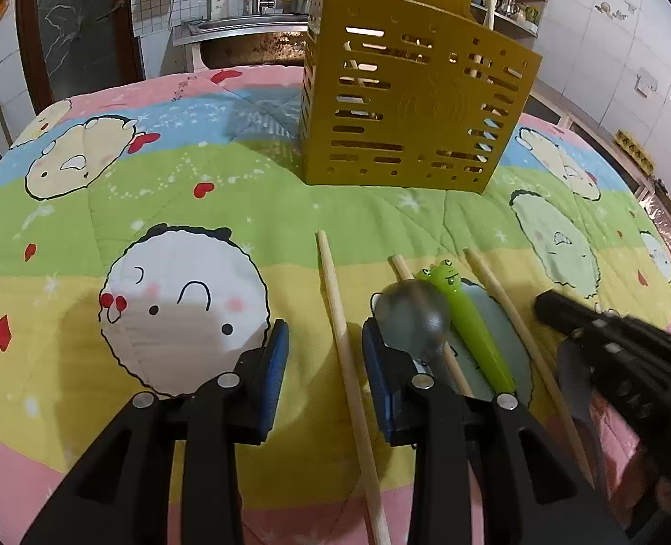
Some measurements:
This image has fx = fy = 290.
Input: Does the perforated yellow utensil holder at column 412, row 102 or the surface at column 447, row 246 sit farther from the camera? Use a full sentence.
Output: Between the perforated yellow utensil holder at column 412, row 102 and the surface at column 447, row 246, the object deeper in the scene is the surface at column 447, row 246.
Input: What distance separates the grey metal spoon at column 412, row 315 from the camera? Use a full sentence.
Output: The grey metal spoon at column 412, row 315 is at a depth of 128 millimeters.
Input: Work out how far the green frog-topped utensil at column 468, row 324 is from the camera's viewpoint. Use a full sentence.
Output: The estimated depth of the green frog-topped utensil at column 468, row 324 from the camera is 129 millimeters.
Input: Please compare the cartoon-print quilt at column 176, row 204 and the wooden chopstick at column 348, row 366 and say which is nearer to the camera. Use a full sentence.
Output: In the depth comparison of the cartoon-print quilt at column 176, row 204 and the wooden chopstick at column 348, row 366, the closer one is the wooden chopstick.
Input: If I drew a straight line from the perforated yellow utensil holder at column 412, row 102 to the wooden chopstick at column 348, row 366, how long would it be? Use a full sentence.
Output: A string stretched from the perforated yellow utensil holder at column 412, row 102 to the wooden chopstick at column 348, row 366 would measure 148 millimeters.
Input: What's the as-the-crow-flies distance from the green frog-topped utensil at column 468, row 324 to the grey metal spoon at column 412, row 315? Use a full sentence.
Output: The real-world distance between the green frog-topped utensil at column 468, row 324 and the grey metal spoon at column 412, row 315 is approximately 30 millimeters.
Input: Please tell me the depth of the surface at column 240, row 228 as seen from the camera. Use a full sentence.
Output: From the lens, the surface at column 240, row 228 is about 154 millimeters away.
